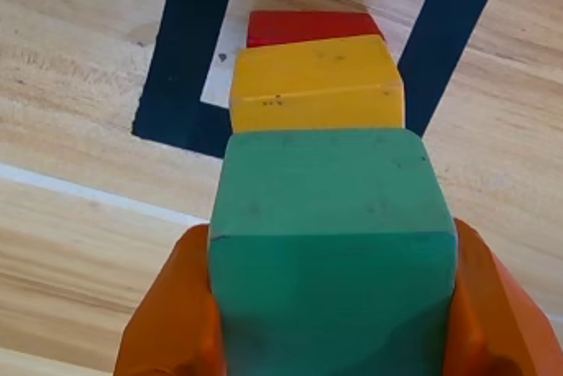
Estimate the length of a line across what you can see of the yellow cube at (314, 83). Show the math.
Physical span ≈ 4.0 cm
Edges: (233, 86), (402, 81)
Span in pixels = √((402 − 233)² + (86 − 81)²) = 169 px
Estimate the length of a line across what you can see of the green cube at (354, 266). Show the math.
Physical span ≈ 4.2 cm
Edges: (211, 270), (455, 264)
Span in pixels = √((455 − 211)² + (270 − 264)²) = 244 px
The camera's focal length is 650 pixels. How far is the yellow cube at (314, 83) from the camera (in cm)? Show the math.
Distance from the camera = focal length × physical span ÷ span in pixels = 650 × 4.0 ÷ 169 = 15.4 cm
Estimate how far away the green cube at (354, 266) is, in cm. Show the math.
Distance from the camera = focal length × physical span ÷ span in pixels = 650 × 4.2 ÷ 244 = 11.2 cm
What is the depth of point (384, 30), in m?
0.221
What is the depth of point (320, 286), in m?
0.113
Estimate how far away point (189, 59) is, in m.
0.225
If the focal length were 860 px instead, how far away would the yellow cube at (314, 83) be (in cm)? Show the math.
Distance from the camera = focal length × physical span ÷ span in pixels = 860 × 4.0 ÷ 169 = 20.4 cm
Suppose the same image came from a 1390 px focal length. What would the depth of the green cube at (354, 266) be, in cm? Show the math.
Distance from the camera = focal length × physical span ÷ span in pixels = 1390 × 4.2 ÷ 244 = 23.9 cm
